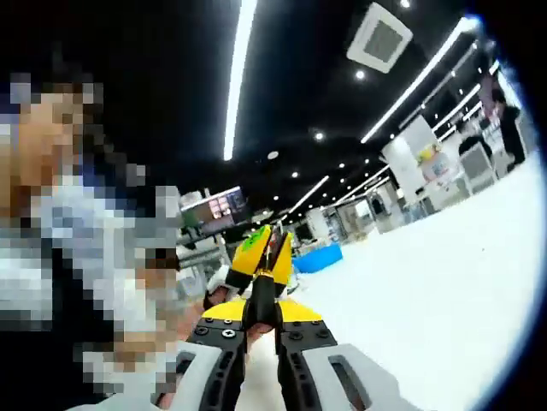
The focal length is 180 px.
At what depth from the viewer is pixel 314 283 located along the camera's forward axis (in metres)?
0.641

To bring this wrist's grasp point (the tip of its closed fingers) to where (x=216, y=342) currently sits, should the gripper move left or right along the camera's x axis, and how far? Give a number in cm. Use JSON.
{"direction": "left", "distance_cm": 3.3}

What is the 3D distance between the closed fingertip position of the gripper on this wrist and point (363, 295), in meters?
0.312

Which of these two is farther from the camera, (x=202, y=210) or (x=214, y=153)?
(x=214, y=153)

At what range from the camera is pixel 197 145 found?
2.866 meters

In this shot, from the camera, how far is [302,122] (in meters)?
3.114

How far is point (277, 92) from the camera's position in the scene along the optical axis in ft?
7.690

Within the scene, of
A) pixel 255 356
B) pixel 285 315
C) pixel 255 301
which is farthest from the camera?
pixel 255 356

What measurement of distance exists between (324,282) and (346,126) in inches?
158.21

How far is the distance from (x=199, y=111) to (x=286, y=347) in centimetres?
287.4

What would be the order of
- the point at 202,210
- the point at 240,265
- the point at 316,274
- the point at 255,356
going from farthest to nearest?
the point at 202,210
the point at 316,274
the point at 255,356
the point at 240,265

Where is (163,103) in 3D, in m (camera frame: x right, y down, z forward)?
(-1.414, -1.555, 1.847)

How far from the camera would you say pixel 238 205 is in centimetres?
179.9

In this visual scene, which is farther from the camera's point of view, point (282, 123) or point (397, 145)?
point (397, 145)

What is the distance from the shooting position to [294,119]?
2997 millimetres

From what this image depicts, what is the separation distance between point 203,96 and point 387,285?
2.731 metres

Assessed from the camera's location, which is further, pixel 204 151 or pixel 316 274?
pixel 204 151

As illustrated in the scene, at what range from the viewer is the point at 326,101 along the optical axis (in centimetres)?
269.6

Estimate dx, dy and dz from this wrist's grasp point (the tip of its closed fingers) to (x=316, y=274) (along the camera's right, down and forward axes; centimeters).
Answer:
(23.4, 22.9, 68.8)

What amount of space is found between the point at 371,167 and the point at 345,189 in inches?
49.14

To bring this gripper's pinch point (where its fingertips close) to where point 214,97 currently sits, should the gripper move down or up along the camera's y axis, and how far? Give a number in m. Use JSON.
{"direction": "up", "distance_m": 1.733}

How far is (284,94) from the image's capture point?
2.400 metres

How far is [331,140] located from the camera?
389.3 centimetres

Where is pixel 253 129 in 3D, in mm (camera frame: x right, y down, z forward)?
(-223, -1542, 2985)

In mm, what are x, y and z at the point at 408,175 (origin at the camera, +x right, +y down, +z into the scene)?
(4086, -1152, 3855)

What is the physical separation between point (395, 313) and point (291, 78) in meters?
2.929

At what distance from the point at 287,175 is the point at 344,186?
6.796ft
